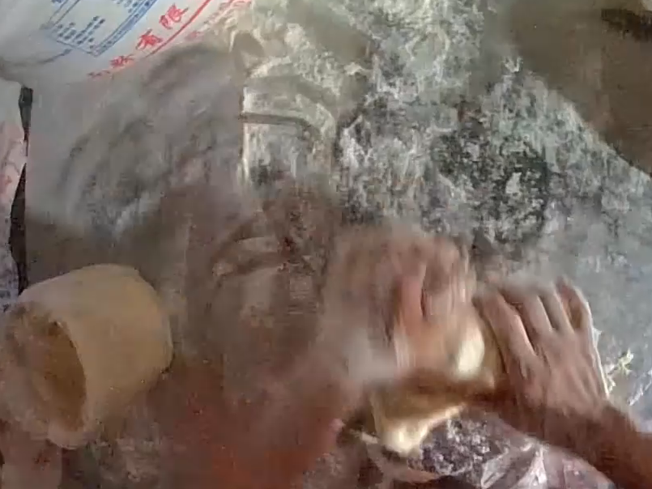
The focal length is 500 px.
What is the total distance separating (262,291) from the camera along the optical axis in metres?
0.500

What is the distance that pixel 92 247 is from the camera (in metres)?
0.492

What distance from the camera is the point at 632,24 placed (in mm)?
405

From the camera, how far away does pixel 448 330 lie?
0.370m

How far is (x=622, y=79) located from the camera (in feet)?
1.355

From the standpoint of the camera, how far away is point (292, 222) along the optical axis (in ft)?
1.597

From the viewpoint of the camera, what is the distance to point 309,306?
1.600 feet

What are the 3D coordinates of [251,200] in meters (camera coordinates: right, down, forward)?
(-0.076, -0.044, 0.494)

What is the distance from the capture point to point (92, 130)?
1.719ft

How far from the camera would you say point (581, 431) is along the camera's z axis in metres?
0.334
